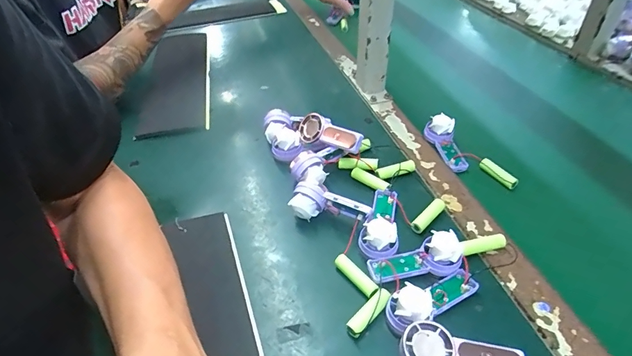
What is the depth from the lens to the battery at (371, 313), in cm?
35.5
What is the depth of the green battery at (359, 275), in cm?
38.4
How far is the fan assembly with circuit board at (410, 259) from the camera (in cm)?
38.1
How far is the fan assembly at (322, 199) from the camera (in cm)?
43.0
